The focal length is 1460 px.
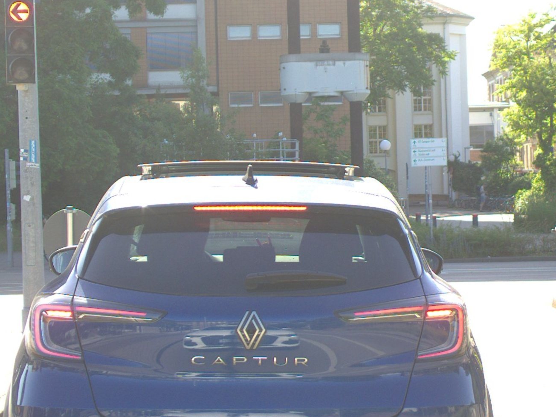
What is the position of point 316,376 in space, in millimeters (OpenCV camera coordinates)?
(128, 555, 4861)

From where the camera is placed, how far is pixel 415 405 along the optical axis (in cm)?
491

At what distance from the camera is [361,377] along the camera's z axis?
4.90 metres

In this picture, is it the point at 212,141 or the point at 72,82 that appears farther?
the point at 72,82

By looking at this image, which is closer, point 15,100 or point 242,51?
point 15,100

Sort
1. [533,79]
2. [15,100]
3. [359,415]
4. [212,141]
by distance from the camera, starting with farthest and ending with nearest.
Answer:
1. [533,79]
2. [15,100]
3. [212,141]
4. [359,415]

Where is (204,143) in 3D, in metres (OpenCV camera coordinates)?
(-2.07, -1.83, 41.40)

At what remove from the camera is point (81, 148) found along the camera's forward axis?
5325cm

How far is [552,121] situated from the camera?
7648cm

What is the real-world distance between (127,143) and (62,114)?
3135 mm

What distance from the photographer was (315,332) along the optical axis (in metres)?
4.83

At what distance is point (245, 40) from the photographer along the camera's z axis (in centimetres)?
7950

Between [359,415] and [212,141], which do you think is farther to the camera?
[212,141]

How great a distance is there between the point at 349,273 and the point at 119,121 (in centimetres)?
5702

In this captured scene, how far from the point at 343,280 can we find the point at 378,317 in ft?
0.87

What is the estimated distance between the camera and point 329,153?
63.7 meters

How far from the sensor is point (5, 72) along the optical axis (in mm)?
52941

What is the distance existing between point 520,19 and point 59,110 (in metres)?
33.2

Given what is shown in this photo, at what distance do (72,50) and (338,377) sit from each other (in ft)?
162

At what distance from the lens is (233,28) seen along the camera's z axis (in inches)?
3129

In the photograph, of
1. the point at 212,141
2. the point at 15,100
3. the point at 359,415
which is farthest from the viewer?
the point at 15,100

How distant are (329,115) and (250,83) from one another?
42.6ft

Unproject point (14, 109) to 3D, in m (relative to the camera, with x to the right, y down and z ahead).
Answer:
(-9.27, -3.45, 51.60)
